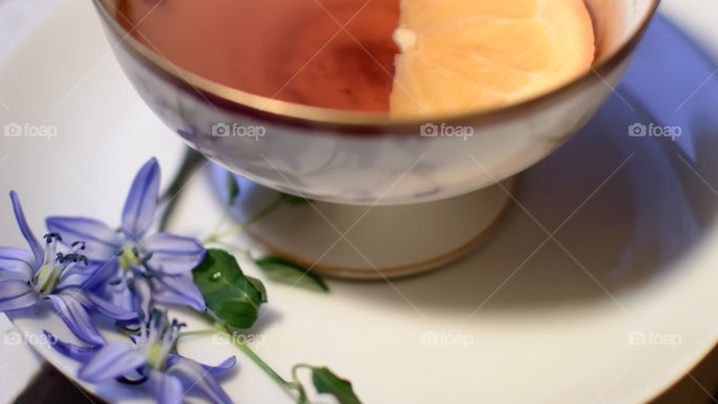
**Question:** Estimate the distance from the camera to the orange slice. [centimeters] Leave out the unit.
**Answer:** 22

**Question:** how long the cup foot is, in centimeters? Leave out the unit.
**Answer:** 4

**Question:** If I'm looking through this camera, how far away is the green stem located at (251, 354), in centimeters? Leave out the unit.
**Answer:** 19

